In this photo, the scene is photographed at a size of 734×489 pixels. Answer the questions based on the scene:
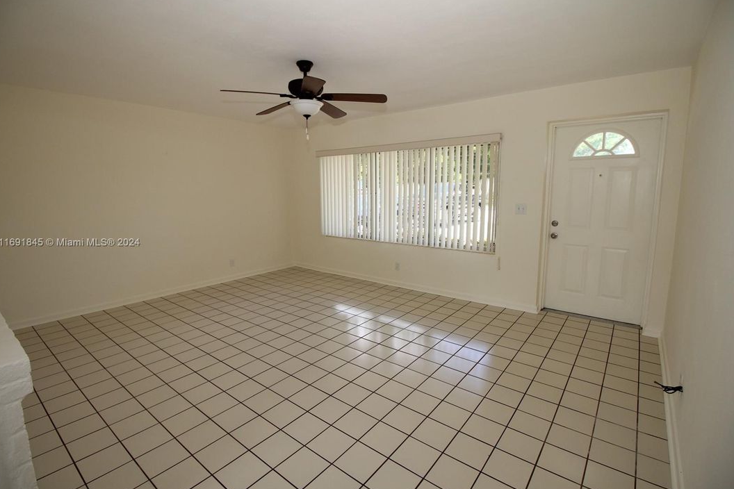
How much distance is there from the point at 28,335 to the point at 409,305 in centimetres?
409

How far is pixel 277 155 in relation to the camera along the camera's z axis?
606 cm

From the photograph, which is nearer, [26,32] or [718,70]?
[718,70]

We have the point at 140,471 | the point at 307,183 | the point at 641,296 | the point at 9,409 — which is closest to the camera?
the point at 9,409

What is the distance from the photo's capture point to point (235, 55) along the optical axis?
8.91 feet

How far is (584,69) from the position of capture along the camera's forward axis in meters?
3.08

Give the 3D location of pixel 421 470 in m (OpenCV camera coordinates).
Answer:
(0.29, 1.20, 1.82)

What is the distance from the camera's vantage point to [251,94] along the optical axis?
3814 mm

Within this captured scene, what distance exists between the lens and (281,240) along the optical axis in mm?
6335

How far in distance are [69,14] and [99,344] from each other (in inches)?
109

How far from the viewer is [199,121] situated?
4.93m

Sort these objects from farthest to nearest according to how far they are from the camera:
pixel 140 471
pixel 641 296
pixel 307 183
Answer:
pixel 307 183, pixel 641 296, pixel 140 471

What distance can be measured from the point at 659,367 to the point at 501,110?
2914 millimetres

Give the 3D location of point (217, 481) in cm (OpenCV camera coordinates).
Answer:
(-77, 122, 176)

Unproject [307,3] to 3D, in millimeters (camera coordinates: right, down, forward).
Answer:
(-343, -1393, 1970)

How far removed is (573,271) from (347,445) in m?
3.19

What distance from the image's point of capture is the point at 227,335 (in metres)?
3.49

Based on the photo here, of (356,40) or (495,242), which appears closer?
(356,40)

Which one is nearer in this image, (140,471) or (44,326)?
(140,471)

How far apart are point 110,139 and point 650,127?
5905 millimetres

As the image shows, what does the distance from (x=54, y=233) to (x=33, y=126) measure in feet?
3.75

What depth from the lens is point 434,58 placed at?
281cm

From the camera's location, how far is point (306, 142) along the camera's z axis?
585 cm
